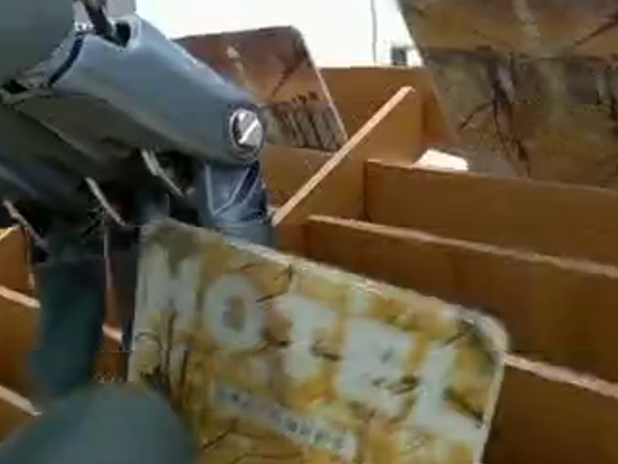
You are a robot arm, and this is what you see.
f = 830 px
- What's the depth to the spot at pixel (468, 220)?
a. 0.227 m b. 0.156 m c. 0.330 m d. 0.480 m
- a.
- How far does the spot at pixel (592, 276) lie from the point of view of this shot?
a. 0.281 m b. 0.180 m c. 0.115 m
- b.
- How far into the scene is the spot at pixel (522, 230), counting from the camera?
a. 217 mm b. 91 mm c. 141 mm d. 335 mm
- a.
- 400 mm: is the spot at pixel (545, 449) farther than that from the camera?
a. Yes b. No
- b.
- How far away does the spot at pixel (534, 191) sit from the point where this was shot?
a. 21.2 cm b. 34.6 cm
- a.
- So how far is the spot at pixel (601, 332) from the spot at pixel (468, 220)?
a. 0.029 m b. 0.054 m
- b.
